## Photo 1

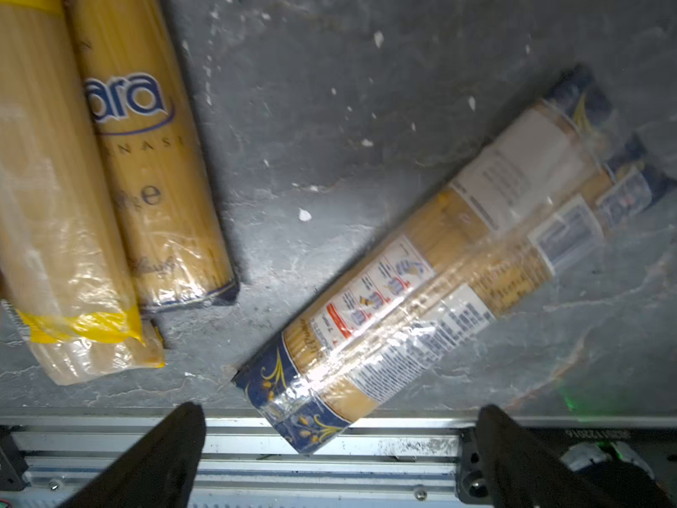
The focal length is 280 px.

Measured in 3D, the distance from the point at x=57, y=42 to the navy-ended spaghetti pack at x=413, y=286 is 19.5 centimeters.
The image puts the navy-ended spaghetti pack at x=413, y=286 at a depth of 16.0 centimeters.
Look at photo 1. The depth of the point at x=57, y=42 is 12.2 centimeters.
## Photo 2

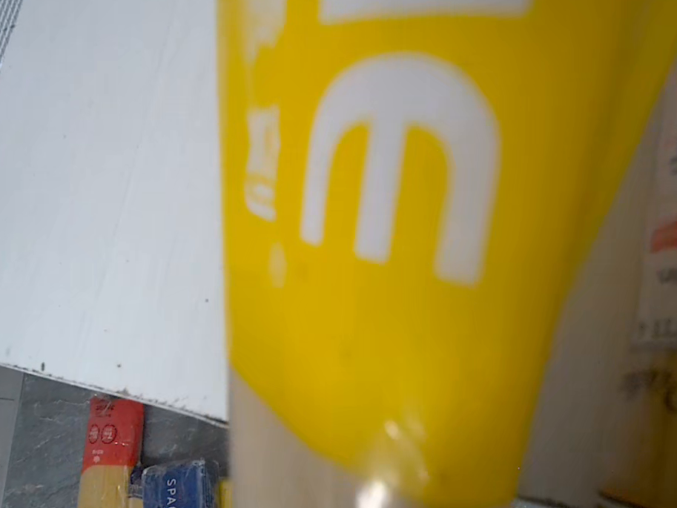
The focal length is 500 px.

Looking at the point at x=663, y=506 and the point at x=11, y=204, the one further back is the point at x=11, y=204.
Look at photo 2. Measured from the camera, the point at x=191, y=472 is 46.5 centimeters away.
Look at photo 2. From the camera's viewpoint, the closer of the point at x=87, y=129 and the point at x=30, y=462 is the point at x=87, y=129.
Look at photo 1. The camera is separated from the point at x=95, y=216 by 14.4 centimeters.
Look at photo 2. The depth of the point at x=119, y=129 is 18.8 centimeters.
